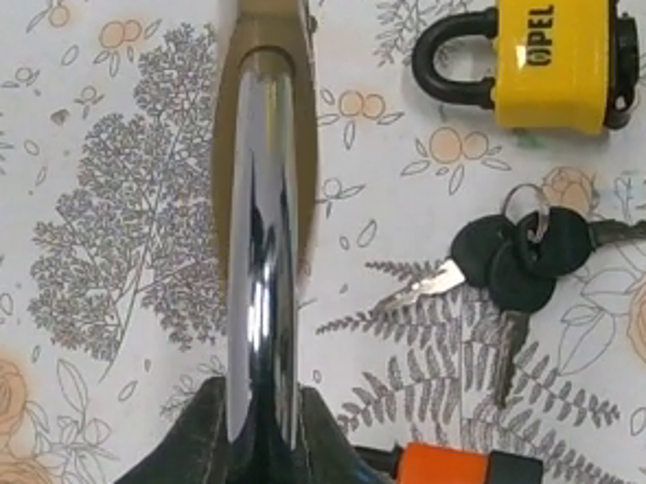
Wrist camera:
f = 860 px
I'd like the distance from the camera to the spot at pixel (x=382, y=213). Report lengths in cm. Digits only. 29.7
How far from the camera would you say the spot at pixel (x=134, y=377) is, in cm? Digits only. 29.3
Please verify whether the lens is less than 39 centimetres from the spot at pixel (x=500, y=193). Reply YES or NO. YES
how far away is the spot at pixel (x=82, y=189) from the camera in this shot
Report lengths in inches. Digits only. 12.3
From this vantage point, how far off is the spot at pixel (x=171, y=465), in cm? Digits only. 10.1
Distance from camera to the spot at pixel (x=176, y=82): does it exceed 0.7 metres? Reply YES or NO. NO
